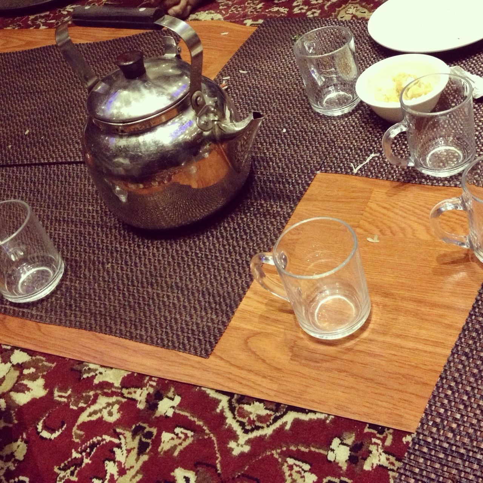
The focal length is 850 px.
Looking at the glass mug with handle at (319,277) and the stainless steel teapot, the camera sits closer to the glass mug with handle.
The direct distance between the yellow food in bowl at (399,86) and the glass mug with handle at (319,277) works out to 32.7 cm.
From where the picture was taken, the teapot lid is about 85.0 cm away.
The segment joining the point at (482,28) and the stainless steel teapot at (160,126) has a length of 43.4 cm.
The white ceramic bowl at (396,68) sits 99.0 cm from the camera.
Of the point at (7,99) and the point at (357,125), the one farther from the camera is the point at (7,99).
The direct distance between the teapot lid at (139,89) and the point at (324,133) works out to 25.1 cm.
